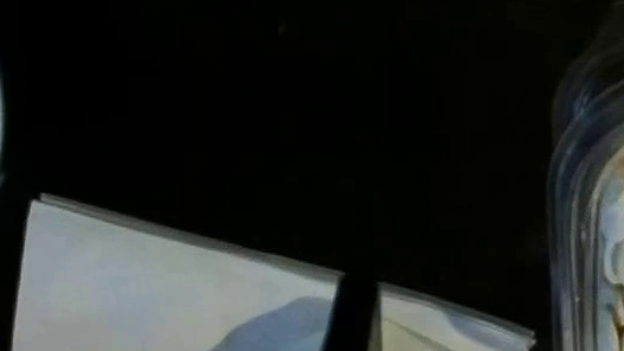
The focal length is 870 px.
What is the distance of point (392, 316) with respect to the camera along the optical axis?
0.933ft

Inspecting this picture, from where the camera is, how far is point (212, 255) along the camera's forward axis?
28.8 cm

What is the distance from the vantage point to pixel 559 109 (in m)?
0.25

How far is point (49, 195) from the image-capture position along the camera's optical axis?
0.29 m

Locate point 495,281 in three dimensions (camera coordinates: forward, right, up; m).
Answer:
(0.279, 0.060, -0.035)

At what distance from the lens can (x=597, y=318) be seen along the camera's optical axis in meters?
0.22

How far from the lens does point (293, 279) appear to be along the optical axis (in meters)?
0.29

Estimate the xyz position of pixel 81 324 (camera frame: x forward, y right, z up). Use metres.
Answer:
(0.308, -0.077, -0.051)

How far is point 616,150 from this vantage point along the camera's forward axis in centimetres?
19.4

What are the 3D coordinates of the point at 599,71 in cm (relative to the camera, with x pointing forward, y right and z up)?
(23.5, 8.0, 2.9)

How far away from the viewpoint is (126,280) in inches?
11.71

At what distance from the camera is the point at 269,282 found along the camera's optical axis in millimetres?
288
